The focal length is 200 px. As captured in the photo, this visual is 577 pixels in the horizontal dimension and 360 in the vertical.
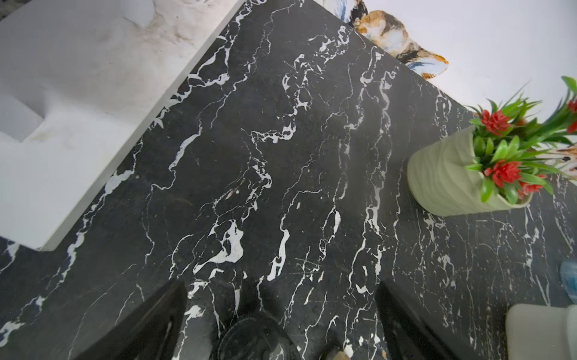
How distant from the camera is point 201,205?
0.208m

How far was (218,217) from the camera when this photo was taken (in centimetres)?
21.1

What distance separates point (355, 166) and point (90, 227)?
297 mm

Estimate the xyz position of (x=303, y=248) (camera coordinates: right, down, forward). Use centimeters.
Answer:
(2.4, 7.7, 22.8)

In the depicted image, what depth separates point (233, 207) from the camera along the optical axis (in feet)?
0.715

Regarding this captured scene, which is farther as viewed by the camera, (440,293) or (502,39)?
(502,39)

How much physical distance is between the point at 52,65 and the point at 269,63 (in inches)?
9.01

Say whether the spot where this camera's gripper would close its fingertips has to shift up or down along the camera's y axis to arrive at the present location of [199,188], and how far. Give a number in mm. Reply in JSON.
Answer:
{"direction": "up", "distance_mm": 37}

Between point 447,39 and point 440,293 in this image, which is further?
point 447,39

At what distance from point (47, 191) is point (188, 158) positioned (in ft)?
0.357

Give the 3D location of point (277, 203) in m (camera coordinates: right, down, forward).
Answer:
(-0.006, 0.031, 0.234)

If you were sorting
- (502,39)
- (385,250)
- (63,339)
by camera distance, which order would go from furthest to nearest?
(502,39) > (385,250) > (63,339)

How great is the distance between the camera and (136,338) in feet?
0.209

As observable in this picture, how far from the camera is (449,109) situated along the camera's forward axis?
0.400 m

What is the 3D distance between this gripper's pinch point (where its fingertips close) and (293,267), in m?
0.131

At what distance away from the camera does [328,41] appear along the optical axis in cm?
34.6

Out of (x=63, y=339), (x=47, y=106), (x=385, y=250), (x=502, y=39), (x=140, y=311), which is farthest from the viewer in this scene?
(x=502, y=39)

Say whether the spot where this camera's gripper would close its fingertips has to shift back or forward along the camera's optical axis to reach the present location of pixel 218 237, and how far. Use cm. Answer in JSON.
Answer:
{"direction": "forward", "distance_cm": 11.0}

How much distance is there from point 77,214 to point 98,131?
2.82 inches

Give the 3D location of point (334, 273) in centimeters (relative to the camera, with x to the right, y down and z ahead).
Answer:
(6.0, 10.5, 23.1)

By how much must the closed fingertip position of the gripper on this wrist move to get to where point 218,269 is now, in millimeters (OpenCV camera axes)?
(-63, 36, 101)

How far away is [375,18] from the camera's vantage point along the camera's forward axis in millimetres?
382

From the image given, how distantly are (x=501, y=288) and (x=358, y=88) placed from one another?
360 mm

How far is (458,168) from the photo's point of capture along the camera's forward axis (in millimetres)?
235

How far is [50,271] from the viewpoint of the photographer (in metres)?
0.160

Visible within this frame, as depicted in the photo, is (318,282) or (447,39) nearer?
(318,282)

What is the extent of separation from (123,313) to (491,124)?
395 mm
